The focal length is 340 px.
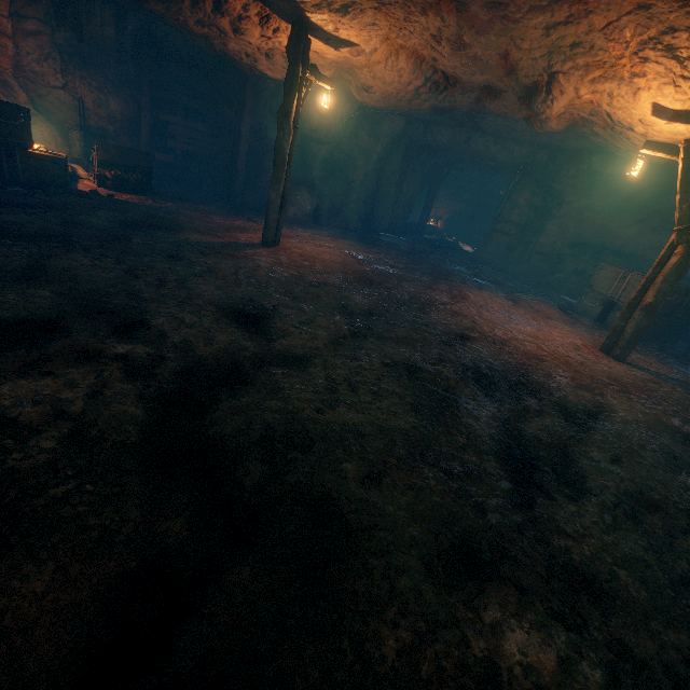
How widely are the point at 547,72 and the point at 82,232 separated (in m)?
9.99

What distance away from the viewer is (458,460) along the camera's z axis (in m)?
3.35

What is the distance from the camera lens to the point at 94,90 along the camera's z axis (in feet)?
38.9

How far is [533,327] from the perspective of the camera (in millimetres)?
8438

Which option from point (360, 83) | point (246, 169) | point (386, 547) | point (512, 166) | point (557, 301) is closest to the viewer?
point (386, 547)

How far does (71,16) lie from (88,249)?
35.3 ft

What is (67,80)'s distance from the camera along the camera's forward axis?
1136 cm

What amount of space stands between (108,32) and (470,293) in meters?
14.3

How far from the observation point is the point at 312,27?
7477mm

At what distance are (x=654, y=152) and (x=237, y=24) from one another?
9512 mm

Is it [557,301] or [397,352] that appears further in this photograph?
[557,301]

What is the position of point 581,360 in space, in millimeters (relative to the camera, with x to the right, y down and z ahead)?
(4836, 319, 7051)

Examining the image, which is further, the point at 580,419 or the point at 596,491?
the point at 580,419

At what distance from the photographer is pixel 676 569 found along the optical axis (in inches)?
110

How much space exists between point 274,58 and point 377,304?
8.27m

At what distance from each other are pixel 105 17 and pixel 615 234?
19.8m

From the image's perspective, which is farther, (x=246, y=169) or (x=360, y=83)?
(x=246, y=169)

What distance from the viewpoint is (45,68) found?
36.2 feet

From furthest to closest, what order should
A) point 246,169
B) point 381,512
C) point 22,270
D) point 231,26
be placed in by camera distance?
point 246,169
point 231,26
point 22,270
point 381,512

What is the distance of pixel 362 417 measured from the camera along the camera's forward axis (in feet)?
11.5

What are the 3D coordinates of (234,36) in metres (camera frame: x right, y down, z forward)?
(-2.75, -7.68, 8.58)

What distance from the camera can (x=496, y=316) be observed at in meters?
8.48

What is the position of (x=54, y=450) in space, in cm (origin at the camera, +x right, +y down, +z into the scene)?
(-189, 68, 224)
